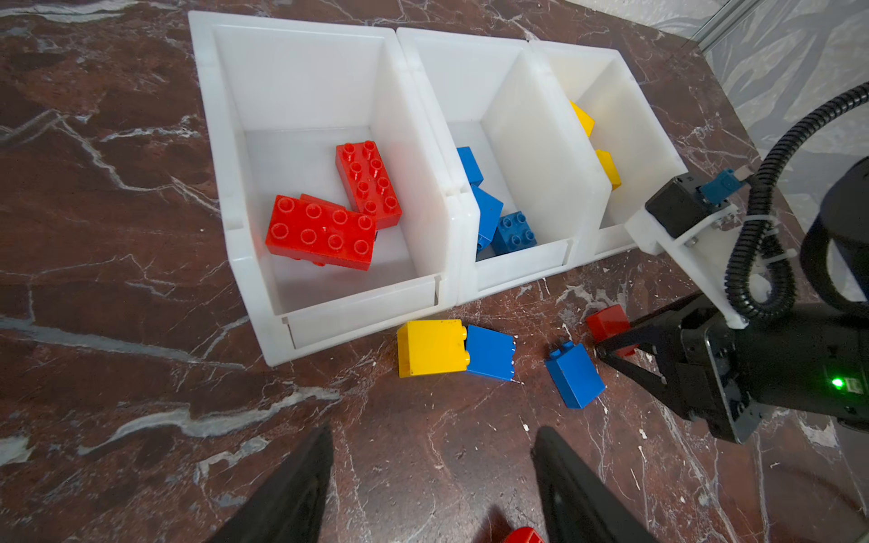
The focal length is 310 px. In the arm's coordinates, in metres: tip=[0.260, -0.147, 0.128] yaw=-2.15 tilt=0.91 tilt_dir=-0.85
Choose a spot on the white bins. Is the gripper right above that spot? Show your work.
White bins: pixel (301, 75)
Where the gripper would land: (370, 427)
Gap right in the image: about -0.071 m
Gap up in the image: about 0.208 m
Image right, in the arm's axes = (cos(yaw), sin(yaw)) = (cos(-2.15), sin(-2.15)) = (-0.547, -0.837)
Image up, in the arm's axes = (-sin(yaw), cos(yaw)) = (0.837, -0.547)
Move = gap right * image right + gap up * image up = -0.071 * (-0.547, -0.837) + 0.208 * (0.837, -0.547) = (0.213, -0.054) m
Goal = tip + move = (0.260, -0.147) + (0.213, -0.054) = (0.473, -0.201) m
Distance to move = sqrt(0.213^2 + (-0.054)^2) = 0.220 m
Lined up (within 0.02 m)? 0.220 >= 0.02, so no
